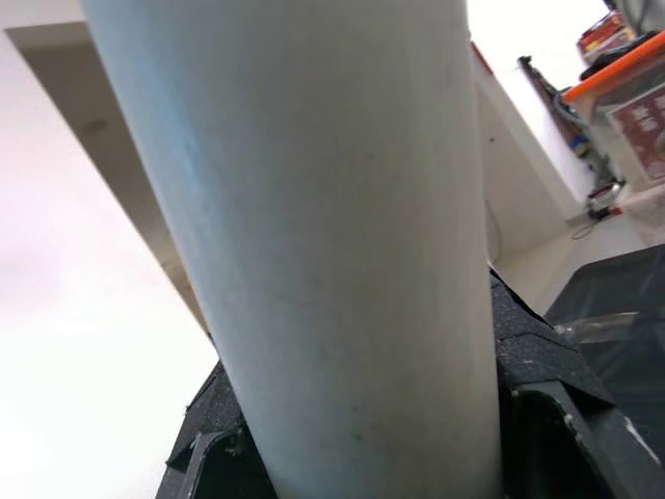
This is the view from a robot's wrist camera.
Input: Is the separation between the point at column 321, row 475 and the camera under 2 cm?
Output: No
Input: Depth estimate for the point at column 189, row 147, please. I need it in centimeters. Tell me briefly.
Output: I'd estimate 4.8 cm.
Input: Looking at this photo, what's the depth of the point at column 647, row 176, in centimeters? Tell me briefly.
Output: It's about 90.4 cm away.
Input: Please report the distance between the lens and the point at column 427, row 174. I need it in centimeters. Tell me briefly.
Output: It's roughly 5.0 cm from the lens.
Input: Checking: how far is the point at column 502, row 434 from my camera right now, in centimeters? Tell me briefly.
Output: I'd say 6.1 cm.
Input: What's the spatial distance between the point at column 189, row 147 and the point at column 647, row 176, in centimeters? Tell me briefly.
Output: That's roughly 110.9 cm.
